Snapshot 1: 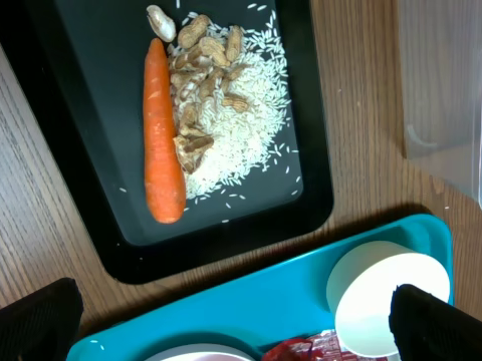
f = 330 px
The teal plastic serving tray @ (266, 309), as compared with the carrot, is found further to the right in the image.
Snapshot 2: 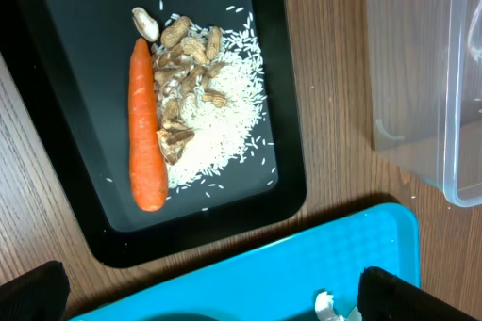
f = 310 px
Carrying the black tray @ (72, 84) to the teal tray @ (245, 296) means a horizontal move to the right in the frame.
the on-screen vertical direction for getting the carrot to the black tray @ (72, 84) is up
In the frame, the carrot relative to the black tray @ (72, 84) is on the right.
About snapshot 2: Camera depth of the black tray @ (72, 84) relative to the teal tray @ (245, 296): closer.
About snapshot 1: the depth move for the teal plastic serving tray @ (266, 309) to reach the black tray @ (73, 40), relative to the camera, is closer
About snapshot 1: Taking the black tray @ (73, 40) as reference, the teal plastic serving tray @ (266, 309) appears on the right side in the photo.
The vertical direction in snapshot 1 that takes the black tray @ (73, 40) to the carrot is down.
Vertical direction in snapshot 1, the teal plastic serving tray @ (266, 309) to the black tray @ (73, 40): up.
